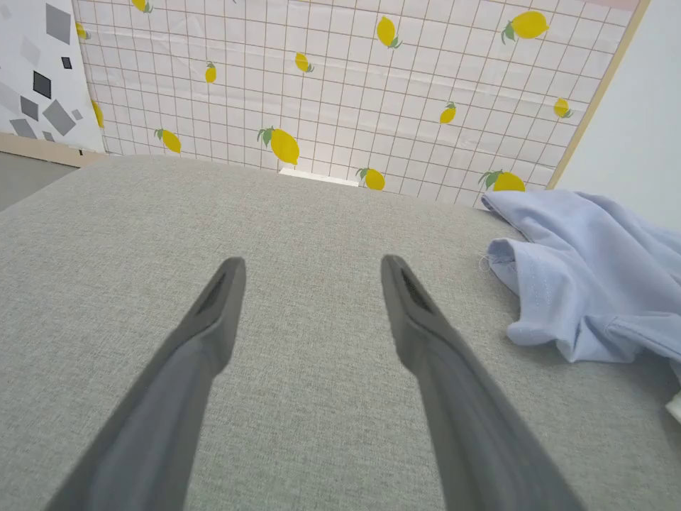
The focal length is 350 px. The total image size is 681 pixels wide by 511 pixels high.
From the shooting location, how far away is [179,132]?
3.064 ft

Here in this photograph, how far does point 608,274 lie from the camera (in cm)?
33.8

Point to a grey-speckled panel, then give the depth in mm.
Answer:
(4,71), 865 mm

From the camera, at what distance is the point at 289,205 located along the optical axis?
1.183ft

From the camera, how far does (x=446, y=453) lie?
0.07 m

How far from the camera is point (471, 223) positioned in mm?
399

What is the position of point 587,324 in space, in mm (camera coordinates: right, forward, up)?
(169, 255, -48)

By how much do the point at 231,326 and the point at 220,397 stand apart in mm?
123

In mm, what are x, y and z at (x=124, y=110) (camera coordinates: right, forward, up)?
(-620, 909, 419)

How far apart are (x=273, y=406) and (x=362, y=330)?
78mm

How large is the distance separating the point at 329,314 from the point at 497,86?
77.5cm

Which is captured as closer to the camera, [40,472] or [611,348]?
[40,472]

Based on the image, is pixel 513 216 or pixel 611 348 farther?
pixel 513 216

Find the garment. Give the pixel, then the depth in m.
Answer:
(614, 284), 0.330 m

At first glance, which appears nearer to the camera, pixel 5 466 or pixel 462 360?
pixel 462 360

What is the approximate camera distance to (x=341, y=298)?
0.26 metres

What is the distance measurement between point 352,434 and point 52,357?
179 millimetres

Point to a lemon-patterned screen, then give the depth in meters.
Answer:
[345,85], 0.820 meters

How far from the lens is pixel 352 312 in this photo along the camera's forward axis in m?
0.25

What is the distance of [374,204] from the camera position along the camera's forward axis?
0.40 m
